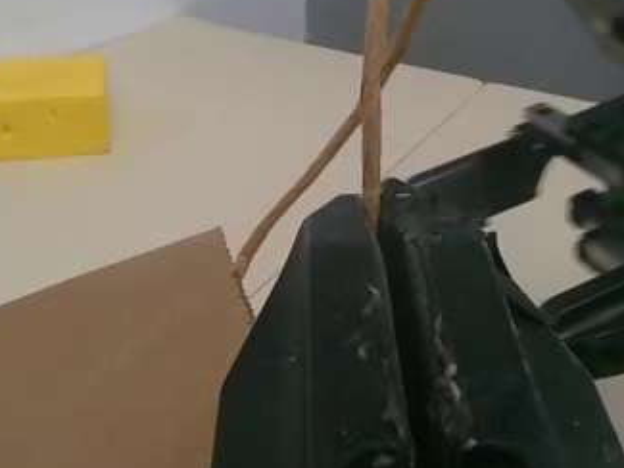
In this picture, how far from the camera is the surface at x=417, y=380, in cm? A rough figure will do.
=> 6 centimetres.
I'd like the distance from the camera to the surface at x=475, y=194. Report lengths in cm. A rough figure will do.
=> 24 centimetres.
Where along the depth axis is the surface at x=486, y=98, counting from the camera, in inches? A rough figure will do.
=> 25 inches.
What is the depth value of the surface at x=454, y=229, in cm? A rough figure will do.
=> 8 centimetres.
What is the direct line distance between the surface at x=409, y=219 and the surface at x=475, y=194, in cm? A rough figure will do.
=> 17 centimetres.
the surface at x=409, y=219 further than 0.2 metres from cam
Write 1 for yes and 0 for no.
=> 0
